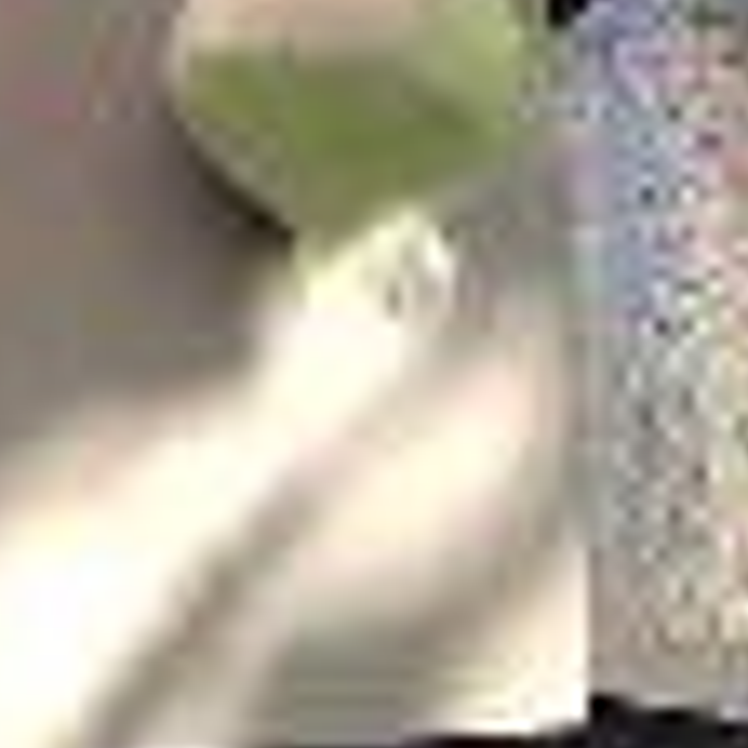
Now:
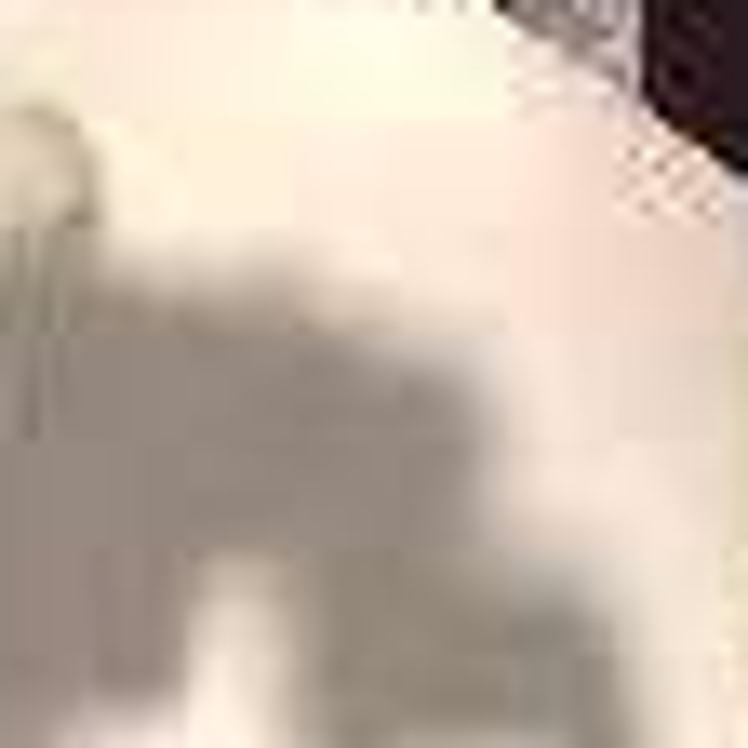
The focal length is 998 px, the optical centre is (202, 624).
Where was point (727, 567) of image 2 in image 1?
out of view
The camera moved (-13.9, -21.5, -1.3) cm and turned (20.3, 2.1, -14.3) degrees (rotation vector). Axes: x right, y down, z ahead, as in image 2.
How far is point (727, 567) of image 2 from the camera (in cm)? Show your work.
Same point in image 1: out of view, so can't triangulate
Depth: about 54.7 cm
